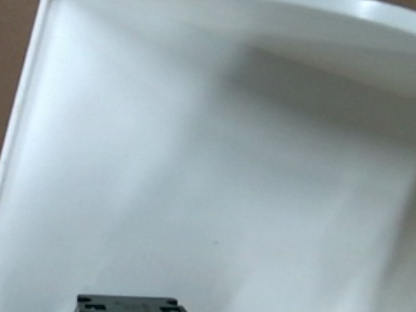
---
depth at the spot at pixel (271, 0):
0.13 m.
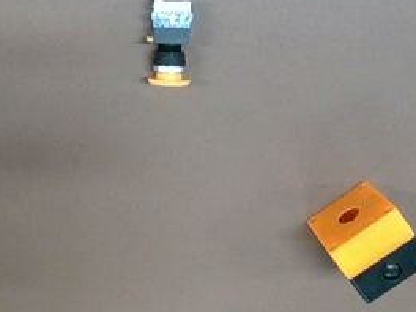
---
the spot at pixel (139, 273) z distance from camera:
0.62 m.
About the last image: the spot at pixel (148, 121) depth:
0.58 m.
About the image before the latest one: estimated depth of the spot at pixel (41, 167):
0.17 m.
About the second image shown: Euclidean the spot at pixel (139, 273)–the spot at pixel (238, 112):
0.19 m.
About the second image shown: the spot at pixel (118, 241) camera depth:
0.61 m.
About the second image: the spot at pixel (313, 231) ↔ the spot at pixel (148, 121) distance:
0.19 m.
